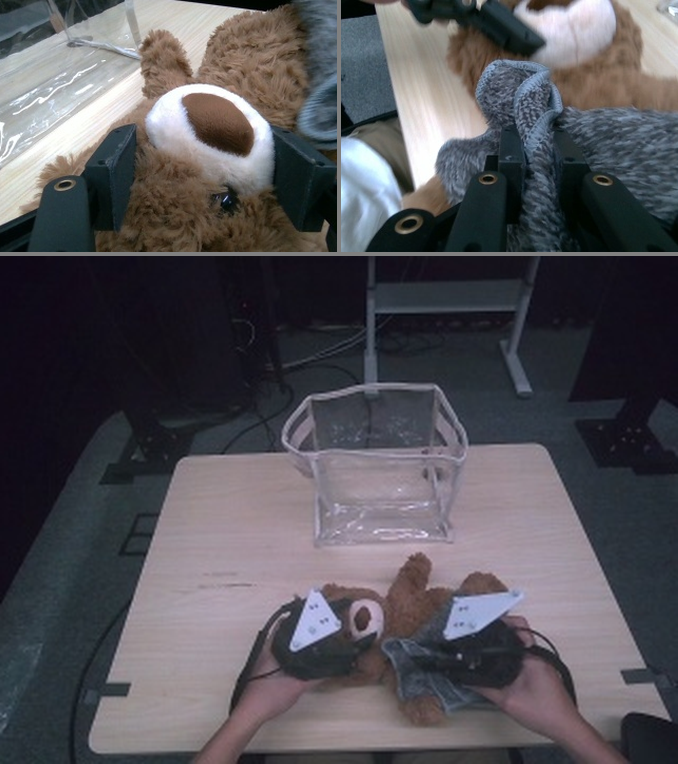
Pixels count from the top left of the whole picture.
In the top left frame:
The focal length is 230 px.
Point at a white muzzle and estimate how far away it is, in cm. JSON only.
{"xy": [219, 126], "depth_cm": 8.7}
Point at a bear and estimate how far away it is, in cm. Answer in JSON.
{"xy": [165, 173], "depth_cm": 8.7}
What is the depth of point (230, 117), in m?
0.09
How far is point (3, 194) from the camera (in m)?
0.21
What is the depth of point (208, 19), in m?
0.44
